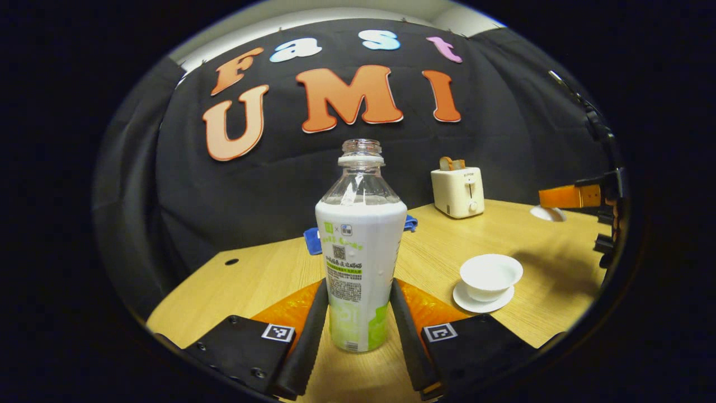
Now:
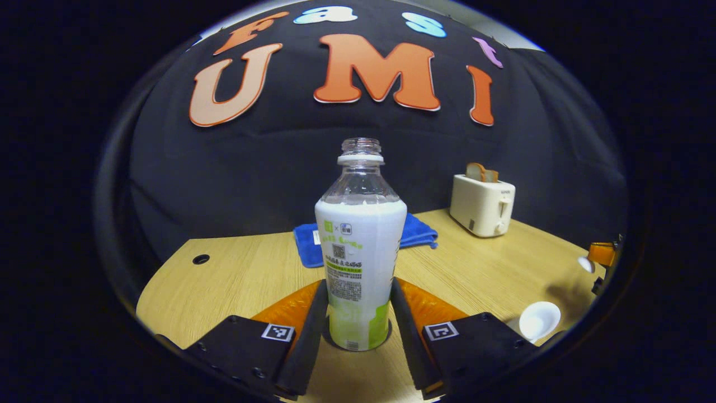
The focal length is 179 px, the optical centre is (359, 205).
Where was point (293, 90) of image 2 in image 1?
[286, 125]
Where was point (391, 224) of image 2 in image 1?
moved
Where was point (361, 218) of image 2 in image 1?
moved
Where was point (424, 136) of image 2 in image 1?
[394, 145]
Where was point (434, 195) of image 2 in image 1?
[417, 193]
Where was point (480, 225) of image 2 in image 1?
[454, 207]
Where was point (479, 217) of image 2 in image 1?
[452, 201]
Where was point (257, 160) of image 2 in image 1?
[269, 183]
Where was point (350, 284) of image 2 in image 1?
moved
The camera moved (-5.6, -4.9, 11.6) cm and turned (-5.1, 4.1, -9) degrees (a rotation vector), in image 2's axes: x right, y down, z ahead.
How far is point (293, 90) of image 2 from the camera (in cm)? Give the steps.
In image 1: (286, 125)
Lens distortion: too large to triangulate
Depth by eye ~ 31.9 cm
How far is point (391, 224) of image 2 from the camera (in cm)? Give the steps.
In image 1: it moved, so can't triangulate
Depth by eye ~ 9.7 cm
